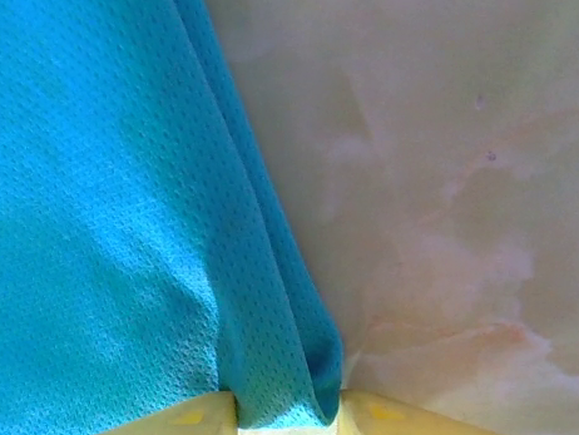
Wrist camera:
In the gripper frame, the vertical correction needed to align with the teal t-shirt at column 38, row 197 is 4 cm up.
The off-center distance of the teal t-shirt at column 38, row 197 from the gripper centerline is 5 cm left.
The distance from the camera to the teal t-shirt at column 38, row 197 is 9 cm.
